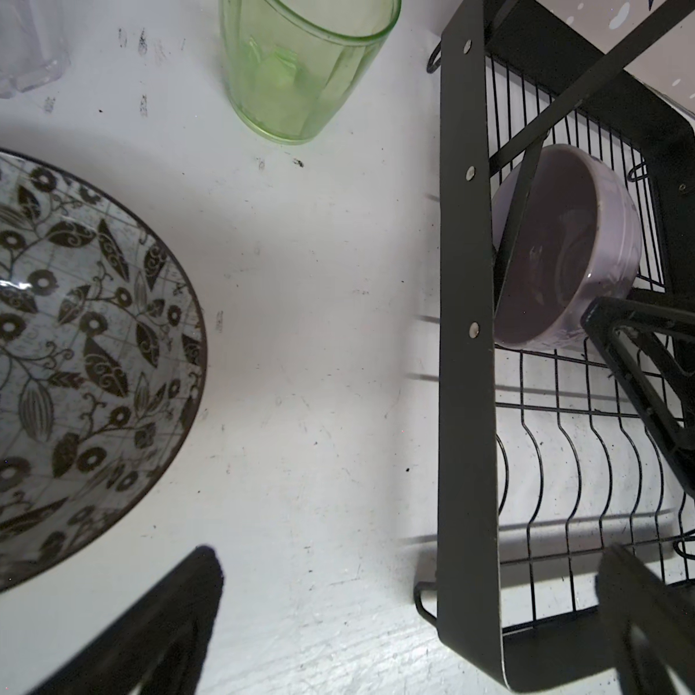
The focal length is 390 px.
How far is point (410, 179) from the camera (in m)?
0.292
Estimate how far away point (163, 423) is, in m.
0.130
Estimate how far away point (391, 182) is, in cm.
28.2
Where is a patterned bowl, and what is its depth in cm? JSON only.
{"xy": [3, 362], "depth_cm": 13.9}
